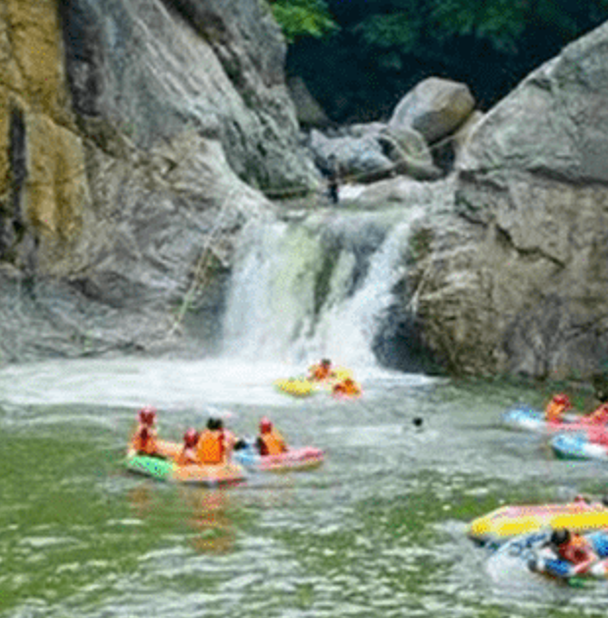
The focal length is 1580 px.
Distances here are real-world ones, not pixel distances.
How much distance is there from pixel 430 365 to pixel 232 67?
36.8ft

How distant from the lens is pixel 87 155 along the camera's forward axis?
31.1 metres

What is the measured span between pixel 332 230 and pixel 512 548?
1533 centimetres

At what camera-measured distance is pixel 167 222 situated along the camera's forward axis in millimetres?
31549

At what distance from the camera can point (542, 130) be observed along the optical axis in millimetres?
28378

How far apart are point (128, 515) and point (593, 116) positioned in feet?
44.6

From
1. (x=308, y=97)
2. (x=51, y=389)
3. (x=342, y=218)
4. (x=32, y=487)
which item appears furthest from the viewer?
(x=308, y=97)

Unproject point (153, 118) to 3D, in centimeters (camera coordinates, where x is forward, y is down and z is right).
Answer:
(3213, -384, -303)

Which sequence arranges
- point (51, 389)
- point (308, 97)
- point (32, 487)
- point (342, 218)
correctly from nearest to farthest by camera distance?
point (32, 487)
point (51, 389)
point (342, 218)
point (308, 97)

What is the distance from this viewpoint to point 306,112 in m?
48.0

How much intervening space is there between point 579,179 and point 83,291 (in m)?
9.70

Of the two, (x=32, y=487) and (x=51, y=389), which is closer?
(x=32, y=487)

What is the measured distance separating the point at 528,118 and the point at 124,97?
8247 millimetres

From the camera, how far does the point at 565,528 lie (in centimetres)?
1624

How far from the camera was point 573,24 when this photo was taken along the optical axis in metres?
48.6

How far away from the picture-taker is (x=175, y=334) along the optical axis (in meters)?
30.6

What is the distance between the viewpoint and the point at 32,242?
30.4m

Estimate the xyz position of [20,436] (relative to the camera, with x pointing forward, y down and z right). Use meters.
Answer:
(22.27, 1.79, -3.98)

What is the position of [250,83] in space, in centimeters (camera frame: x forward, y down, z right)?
(3781, -536, -128)

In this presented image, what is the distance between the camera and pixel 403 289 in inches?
1180

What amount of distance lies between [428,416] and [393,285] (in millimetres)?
5975

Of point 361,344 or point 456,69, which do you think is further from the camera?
point 456,69

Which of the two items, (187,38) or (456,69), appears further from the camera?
(456,69)
